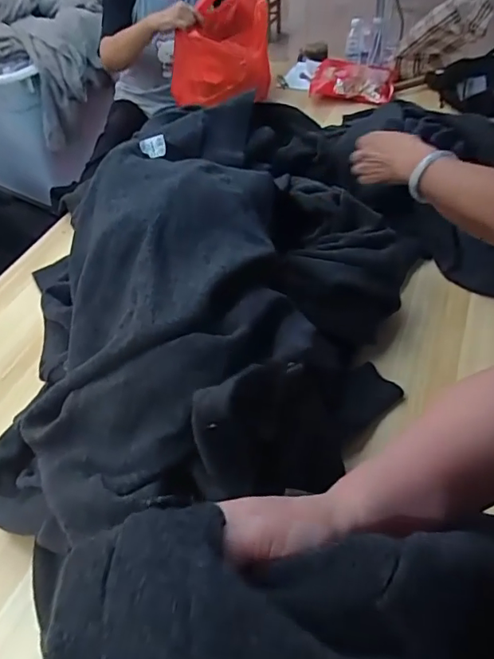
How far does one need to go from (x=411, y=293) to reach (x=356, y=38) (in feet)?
4.77

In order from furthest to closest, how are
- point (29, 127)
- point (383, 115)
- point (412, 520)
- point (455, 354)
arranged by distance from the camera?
point (29, 127)
point (383, 115)
point (455, 354)
point (412, 520)

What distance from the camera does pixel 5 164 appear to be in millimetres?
2023

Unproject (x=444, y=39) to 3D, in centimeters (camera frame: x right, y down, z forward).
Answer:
(56.4, -83.5, 147.7)

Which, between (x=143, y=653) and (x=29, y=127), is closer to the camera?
(x=143, y=653)

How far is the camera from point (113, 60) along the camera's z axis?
1371mm

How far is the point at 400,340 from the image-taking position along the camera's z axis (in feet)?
2.78

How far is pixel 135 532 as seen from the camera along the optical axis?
0.727 feet

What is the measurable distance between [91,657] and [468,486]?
250mm

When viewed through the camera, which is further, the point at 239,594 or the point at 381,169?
the point at 381,169

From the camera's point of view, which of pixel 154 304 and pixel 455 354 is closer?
pixel 154 304

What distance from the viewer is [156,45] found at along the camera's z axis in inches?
58.54

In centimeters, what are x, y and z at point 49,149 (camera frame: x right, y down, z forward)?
(-77.2, -70.5, 189.0)

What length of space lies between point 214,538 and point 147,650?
0.05 metres

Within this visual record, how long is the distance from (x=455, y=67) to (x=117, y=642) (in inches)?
58.81

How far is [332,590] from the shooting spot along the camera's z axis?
236mm

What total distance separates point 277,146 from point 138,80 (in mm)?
920

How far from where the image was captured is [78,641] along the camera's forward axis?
0.634 feet

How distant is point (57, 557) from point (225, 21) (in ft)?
4.37

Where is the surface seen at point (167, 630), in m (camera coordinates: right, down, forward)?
(-0.029, 0.108, 0.183)

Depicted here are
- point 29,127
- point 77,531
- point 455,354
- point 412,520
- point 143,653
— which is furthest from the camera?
point 29,127

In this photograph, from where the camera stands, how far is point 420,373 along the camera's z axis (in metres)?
0.83

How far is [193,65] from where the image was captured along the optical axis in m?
1.38
